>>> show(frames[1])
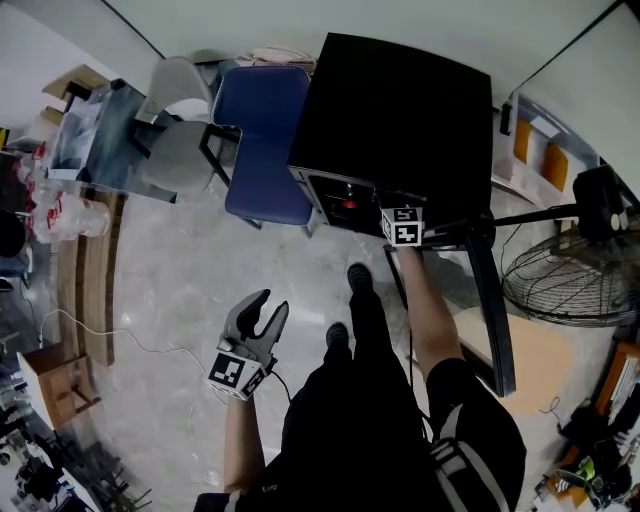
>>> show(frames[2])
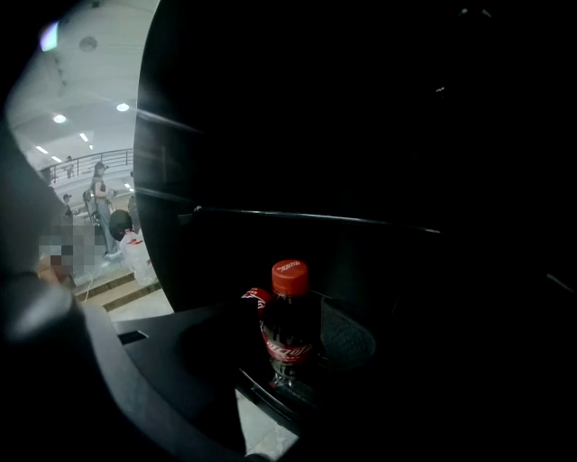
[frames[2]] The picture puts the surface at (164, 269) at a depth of 15.2 centimeters.
